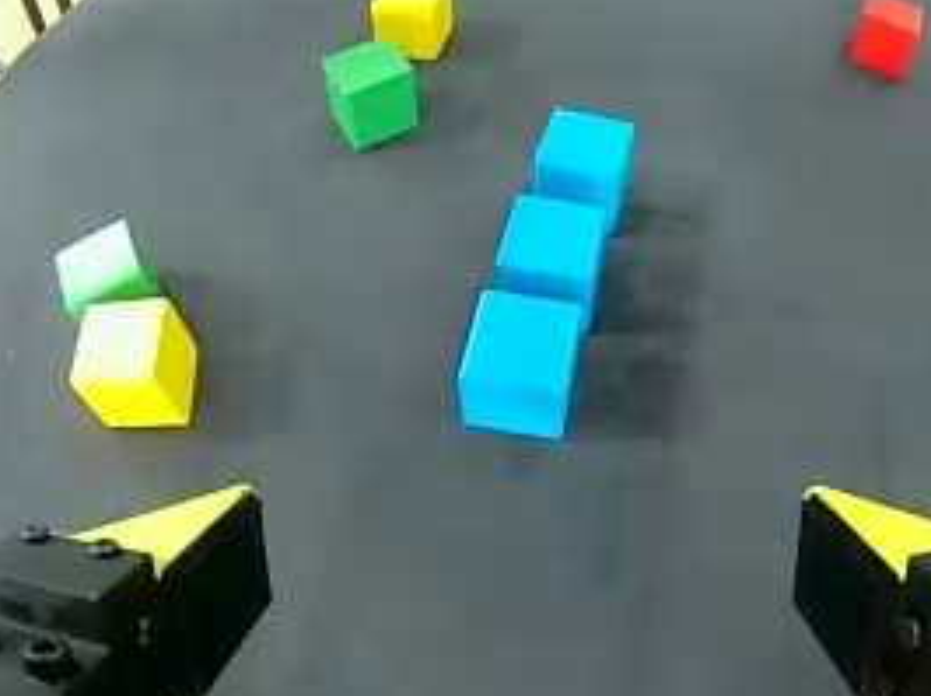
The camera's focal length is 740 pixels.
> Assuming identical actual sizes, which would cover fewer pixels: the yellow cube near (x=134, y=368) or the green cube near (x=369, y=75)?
the green cube
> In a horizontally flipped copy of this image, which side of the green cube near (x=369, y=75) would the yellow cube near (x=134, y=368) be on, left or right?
right
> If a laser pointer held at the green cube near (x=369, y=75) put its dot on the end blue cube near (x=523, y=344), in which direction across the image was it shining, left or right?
right
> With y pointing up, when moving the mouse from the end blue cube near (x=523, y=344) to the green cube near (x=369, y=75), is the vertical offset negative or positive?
positive
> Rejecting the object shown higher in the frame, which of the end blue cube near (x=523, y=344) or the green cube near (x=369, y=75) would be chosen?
the end blue cube
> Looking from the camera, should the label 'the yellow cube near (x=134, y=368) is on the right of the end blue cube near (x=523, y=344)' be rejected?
yes
